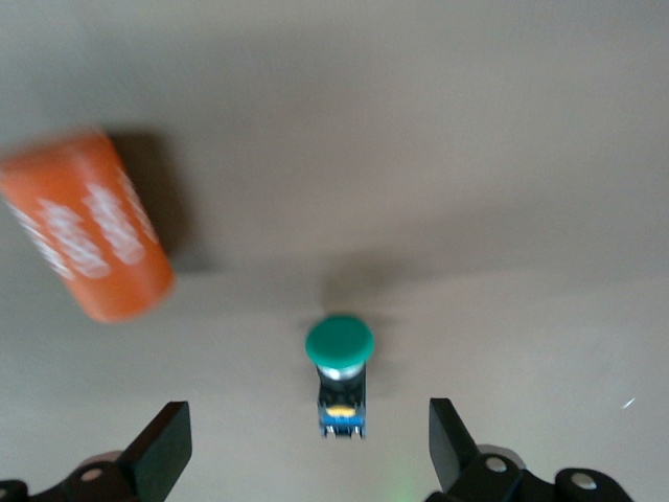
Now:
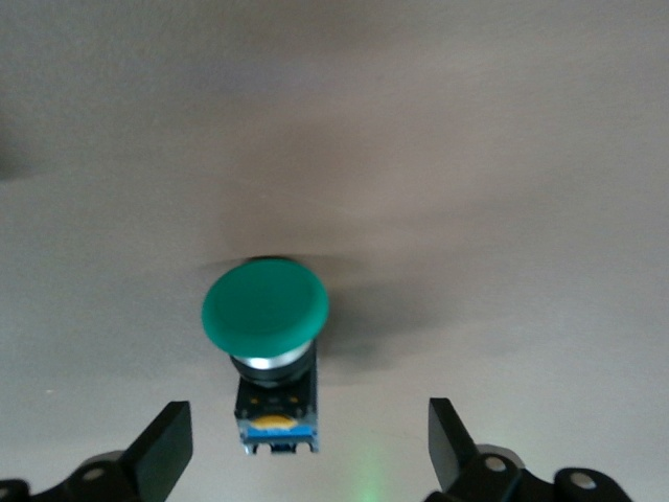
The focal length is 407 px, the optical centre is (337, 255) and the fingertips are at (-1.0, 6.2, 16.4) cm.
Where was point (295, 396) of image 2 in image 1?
[353, 396]
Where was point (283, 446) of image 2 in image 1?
[344, 430]
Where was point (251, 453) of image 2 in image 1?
[323, 435]
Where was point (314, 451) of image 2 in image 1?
[362, 438]
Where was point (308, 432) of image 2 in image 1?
[360, 422]
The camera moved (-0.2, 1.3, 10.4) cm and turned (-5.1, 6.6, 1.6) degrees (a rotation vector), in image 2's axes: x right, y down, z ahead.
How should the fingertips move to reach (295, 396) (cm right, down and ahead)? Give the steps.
Match in image 1: (353, 396)
Lens distortion: small
Corrected for the turn = (353, 396) rotated by (5.1, -6.6, -1.6) degrees = (310, 357)
Disparity in y = 357 - 396 = -39 px
Pixels from centre = 357 - 255 = 102 px
Depth = (focal length * move down - pixels from centre * move ahead) / disparity = (407 * 1.3 - 102 * 10.4) / (-39) = (529.1 - 1060.8) / (-39) = -531.7 / (-39) = 13.6 cm
Right of the camera = (x - centre x) * depth / focal length = (295 - 337) * 13.6 / 407 = -1.4 cm
Down from the camera = (y - centre y) * depth / focal length = (396 - 255) * 13.6 / 407 = 4.7 cm
From the fingertips = (right, down, depth) - fingertips = (-1.4, 4.7, 13.6) - (-1.0, 6.2, 16.4) = (-0.4, -1.5, -2.8) cm
Between the fingers? maybe
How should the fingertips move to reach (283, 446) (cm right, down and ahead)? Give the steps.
Match in image 1: (344, 430)
Lens distortion: small
Corrected for the turn = (344, 430) rotated by (5.1, -6.6, -1.6) degrees = (302, 390)
Disparity in y = 390 - 446 = -56 px
Pixels from centre = 390 - 255 = 135 px
Depth = (focal length * move down - pixels from centre * move ahead) / disparity = (407 * 1.3 - 135 * 10.4) / (-56) = (529.1 - 1404) / (-56) = -874.9 / (-56) = 15.6 cm
Right of the camera = (x - centre x) * depth / focal length = (283 - 337) * 15.6 / 407 = -2.1 cm
Down from the camera = (y - centre y) * depth / focal length = (446 - 255) * 15.6 / 407 = 7.3 cm
From the fingertips = (right, down, depth) - fingertips = (-2.1, 7.3, 15.6) - (-1.0, 6.2, 16.4) = (-1.1, 1.1, -0.8) cm
Between the fingers? maybe
